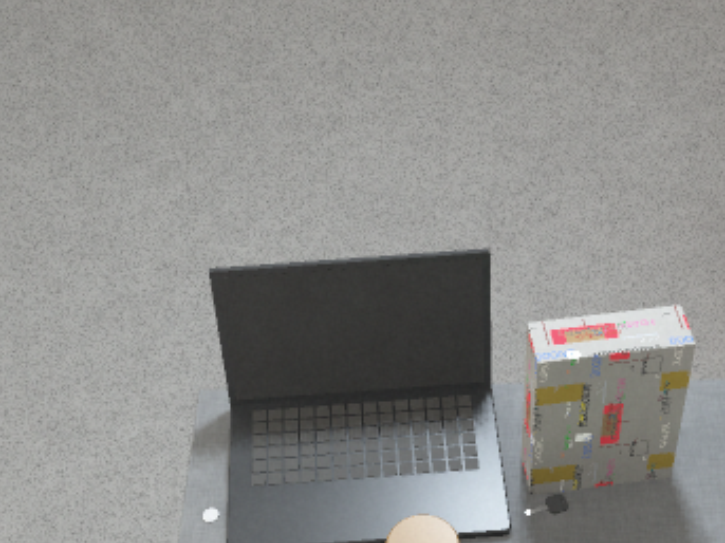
What's the distance to the spot at 542,410 from the camera position in m? Leave out the unit. -> 1.42
Between the spot at 510,364 and the laptop near 358,400, how far is it in m? Leave out the unit. -> 1.19
Compare the depth of the spot at 165,446 and the laptop near 358,400. Which is farther? -> spot at 165,446
How far do you reckon the spot at 326,484 is from the spot at 428,421 in m? Leave out the unit. -> 0.15
Tell me how far it is between the spot at 542,410 and the spot at 580,465. Measure in m. Leave out the unit. -> 0.12
how far away is the spot at 510,364 from the camera in this shot
Measure in m. Leave out the unit. -> 2.77
What's the as-the-crow-flies distance from the spot at 165,446 to the spot at 444,389 in m? Leave out the unit. -> 1.17
In this picture, how far from the camera is the spot at 444,389 in m? Leave out the unit. -> 1.63
